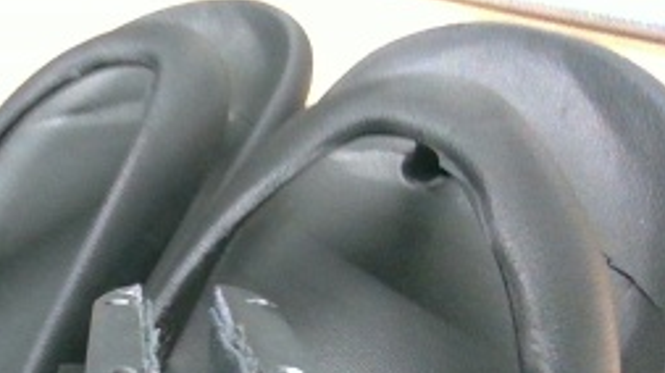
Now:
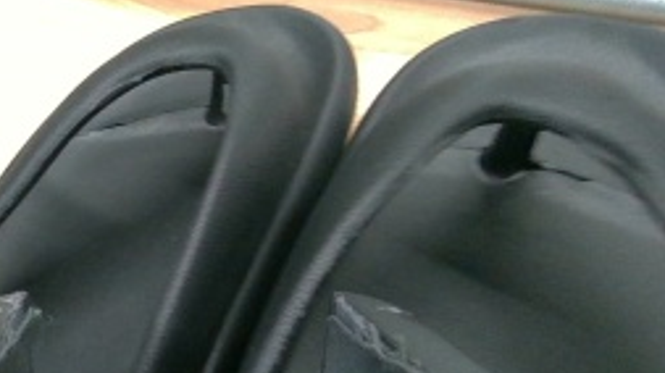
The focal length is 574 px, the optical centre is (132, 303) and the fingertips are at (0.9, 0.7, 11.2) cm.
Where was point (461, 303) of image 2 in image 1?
[360, 301]
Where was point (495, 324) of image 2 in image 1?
[385, 323]
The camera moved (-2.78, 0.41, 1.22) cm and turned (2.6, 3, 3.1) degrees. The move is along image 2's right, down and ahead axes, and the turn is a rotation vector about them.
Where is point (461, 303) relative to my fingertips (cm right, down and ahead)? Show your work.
Same point in image 1: (360, 301)
Lens distortion: small
Corrected for the turn = (360, 301) rotated by (-2.6, -3, -3.1) degrees = (326, 316)
Parallax in x = 326 - 461 = -135 px
Pixels from centre = 326 - 132 = 194 px
Depth = (focal length * move right - pixels from centre * move ahead) / parallax = (574 * (-2.78) - 194 * 1.22) / (-135) = (-1595.72 - 236.68) / (-135) = -1832.4 / (-135) = 13.6 cm
Right of the camera = (x - centre x) * depth / focal length = (461 - 132) * 13.6 / 574 = 7.8 cm
Down from the camera = (y - centre y) * depth / focal length = (303 - 303) * 13.6 / 574 = 0.0 cm
Offset = (right, down, depth) - fingertips = (7.8, 0.0, 13.6) - (0.9, 0.7, 11.2) = (6.9, -0.7, 2.4) cm
Between the fingers? no
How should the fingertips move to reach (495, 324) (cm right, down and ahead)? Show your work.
Same point in image 1: (385, 323)
Lens distortion: small
Corrected for the turn = (385, 323) rotated by (-2.6, -3, -3.1) degrees = (352, 336)
Parallax in x = 352 - 495 = -143 px
Pixels from centre = 352 - 132 = 220 px
Depth = (focal length * move right - pixels from centre * move ahead) / parallax = (574 * (-2.78) - 220 * 1.22) / (-143) = (-1595.72 - 268.4) / (-143) = -1864.12 / (-143) = 13.0 cm
Right of the camera = (x - centre x) * depth / focal length = (495 - 132) * 13.0 / 574 = 8.2 cm
Down from the camera = (y - centre y) * depth / focal length = (324 - 303) * 13.0 / 574 = 0.5 cm
Offset = (right, down, depth) - fingertips = (8.2, 0.5, 13.0) - (0.9, 0.7, 11.2) = (7.3, -0.2, 1.8) cm
Between the fingers? no
